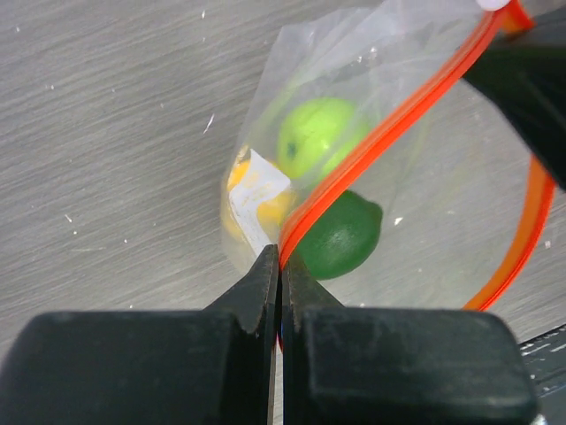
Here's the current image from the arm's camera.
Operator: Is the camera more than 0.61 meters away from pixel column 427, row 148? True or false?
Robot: False
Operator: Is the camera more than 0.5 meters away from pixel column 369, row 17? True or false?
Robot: False
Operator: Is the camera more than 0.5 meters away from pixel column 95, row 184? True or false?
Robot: False
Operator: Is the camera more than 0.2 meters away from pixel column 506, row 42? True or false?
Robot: False
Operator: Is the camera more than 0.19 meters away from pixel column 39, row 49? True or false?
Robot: True
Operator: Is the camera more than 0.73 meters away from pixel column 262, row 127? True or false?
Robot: False
